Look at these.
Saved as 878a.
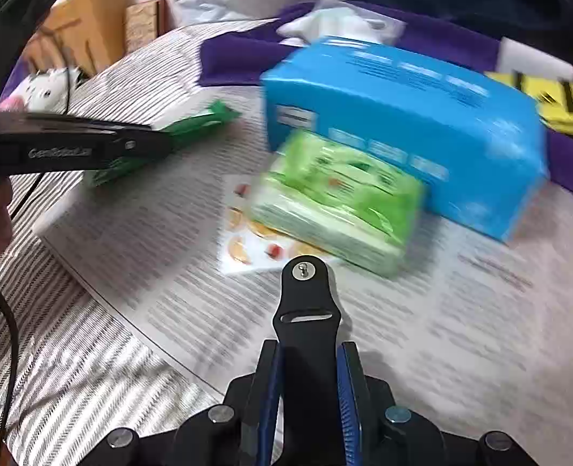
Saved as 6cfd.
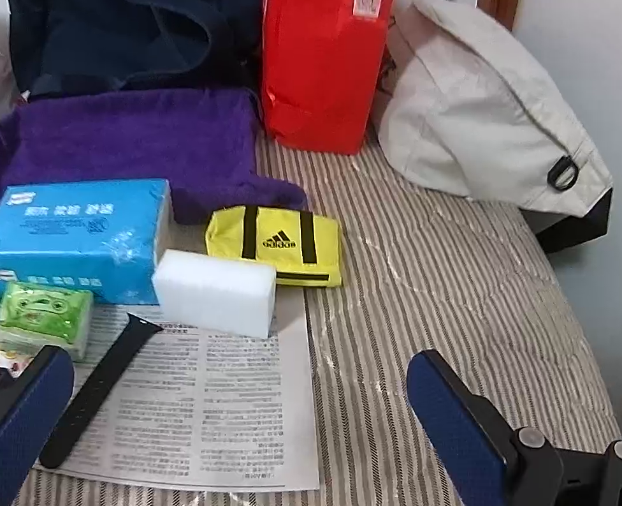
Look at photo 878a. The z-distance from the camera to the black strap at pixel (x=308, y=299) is 14 centimeters.
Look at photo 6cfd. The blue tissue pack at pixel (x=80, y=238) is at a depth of 25 centimeters.
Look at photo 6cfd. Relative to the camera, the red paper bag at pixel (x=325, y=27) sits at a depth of 34 centimeters.
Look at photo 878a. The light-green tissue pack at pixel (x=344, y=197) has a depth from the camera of 14 centimeters.
